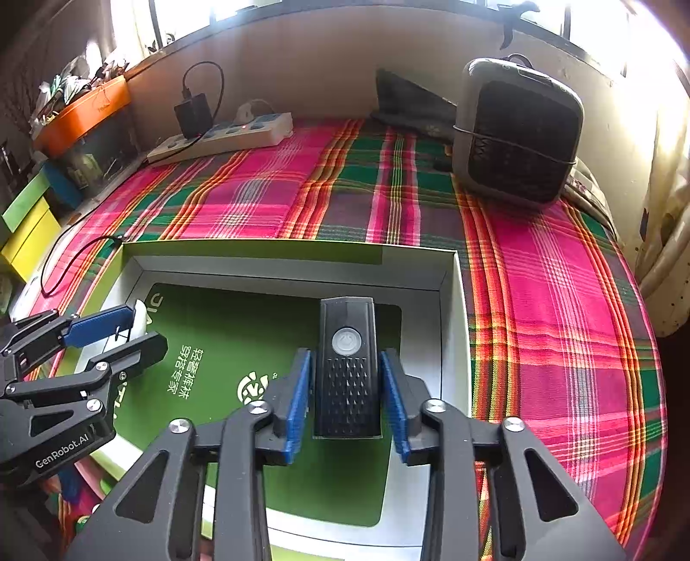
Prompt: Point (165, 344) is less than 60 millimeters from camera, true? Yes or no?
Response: no

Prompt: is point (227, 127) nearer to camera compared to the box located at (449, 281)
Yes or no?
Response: no

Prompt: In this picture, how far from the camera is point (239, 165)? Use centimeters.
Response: about 27.8 centimeters

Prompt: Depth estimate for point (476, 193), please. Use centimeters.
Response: about 21.5 centimeters

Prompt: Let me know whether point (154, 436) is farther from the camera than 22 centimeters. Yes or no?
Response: no

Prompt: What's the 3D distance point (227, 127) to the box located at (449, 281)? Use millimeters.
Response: about 374 millimeters

